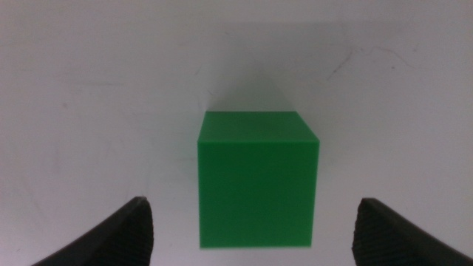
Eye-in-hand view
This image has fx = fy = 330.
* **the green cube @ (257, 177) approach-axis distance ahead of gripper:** 21 mm
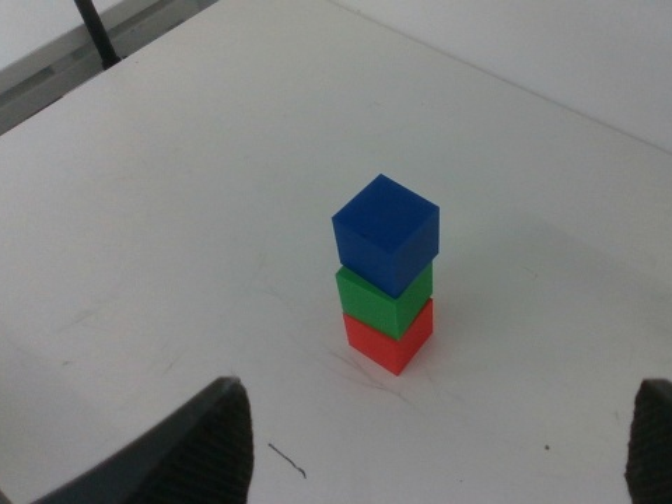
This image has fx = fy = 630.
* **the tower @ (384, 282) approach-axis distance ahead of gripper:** 283 mm
